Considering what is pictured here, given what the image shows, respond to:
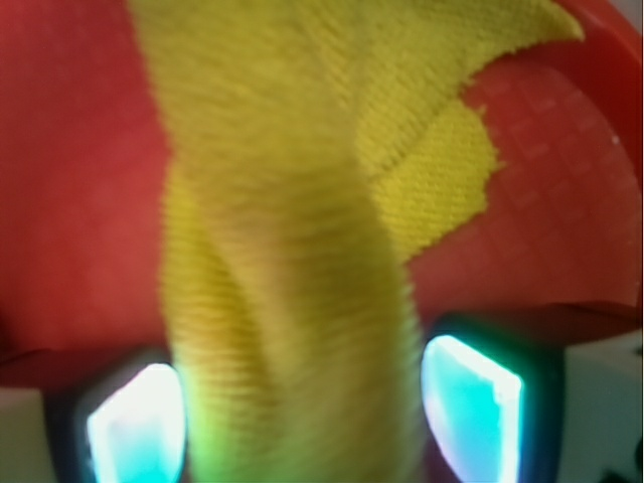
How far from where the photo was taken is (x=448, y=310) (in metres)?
0.070

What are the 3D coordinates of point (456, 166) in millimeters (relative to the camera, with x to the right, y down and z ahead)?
(34, -18, 73)

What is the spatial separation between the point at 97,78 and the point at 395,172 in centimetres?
7.5

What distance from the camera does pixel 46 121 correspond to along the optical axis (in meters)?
0.075

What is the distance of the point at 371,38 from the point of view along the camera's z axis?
0.069 metres

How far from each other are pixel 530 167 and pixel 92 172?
102 mm

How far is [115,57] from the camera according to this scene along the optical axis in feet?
0.253

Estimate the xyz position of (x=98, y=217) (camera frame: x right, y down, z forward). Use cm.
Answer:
(-4.8, -0.7, 7.4)

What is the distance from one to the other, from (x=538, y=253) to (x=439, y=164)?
0.101ft

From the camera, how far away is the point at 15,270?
0.071 m

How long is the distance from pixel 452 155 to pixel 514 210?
1.9 centimetres

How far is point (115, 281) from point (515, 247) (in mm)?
91

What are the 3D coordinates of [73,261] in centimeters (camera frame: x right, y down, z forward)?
(-5.3, 0.3, 7.3)

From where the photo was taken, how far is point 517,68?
75 millimetres

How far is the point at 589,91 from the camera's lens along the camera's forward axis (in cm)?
7.3

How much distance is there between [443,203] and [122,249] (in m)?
0.073

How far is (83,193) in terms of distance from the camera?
75 millimetres

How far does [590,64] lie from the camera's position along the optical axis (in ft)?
0.232
